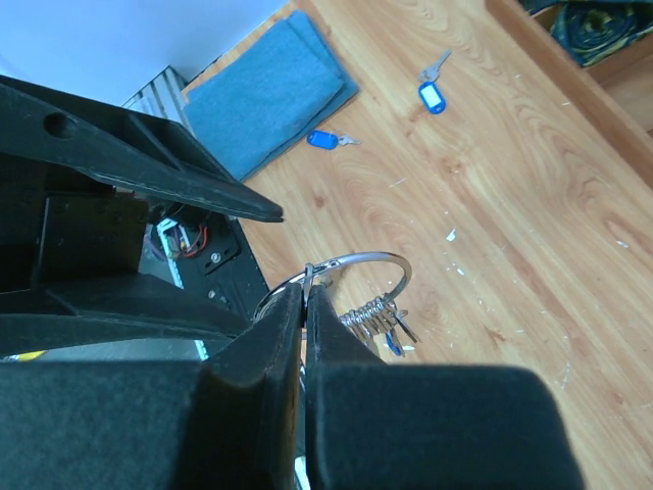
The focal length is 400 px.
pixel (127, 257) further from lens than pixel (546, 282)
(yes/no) no
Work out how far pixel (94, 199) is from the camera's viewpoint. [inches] 6.8 in
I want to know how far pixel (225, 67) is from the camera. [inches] 25.2 in
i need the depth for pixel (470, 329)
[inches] 16.3 in
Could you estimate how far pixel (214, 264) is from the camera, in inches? 22.0 in
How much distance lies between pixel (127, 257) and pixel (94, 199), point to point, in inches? 1.4 in
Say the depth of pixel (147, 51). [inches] 26.9 in
